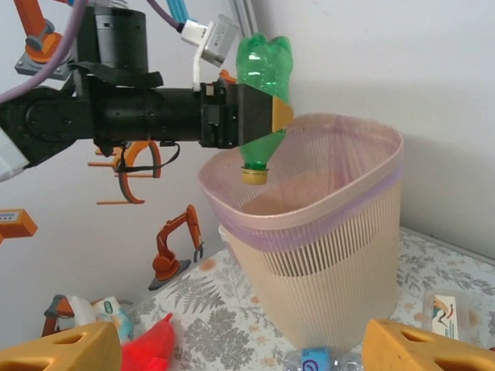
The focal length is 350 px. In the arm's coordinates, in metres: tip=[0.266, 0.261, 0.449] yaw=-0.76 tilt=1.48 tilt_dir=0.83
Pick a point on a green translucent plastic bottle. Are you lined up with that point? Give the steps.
Green translucent plastic bottle: at (264, 70)
Going straight down, the gripper lands: below the image
Offset right in the image ≈ 0.029 m
Offset up in the image ≈ 0.327 m
Image right, in the arm's axes = (cos(yaw), sin(yaw)) = (cos(-0.76), sin(-0.76)) = (0.725, -0.689)
Image up, in the arm's axes = (-sin(yaw), cos(yaw)) = (0.689, 0.725)
Move = offset right × image right + offset up × image up = 0.029 × (0.725, -0.689) + 0.327 × (0.689, 0.725) = (0.246, 0.217) m
Goal = tip + move = (0.266, 0.261) + (0.246, 0.217) = (0.512, 0.478) m
Length of the move = √(0.246² + 0.217²) = 0.328 m
Lined up (within 0.02 m)? 0.328 ≥ 0.02, so no
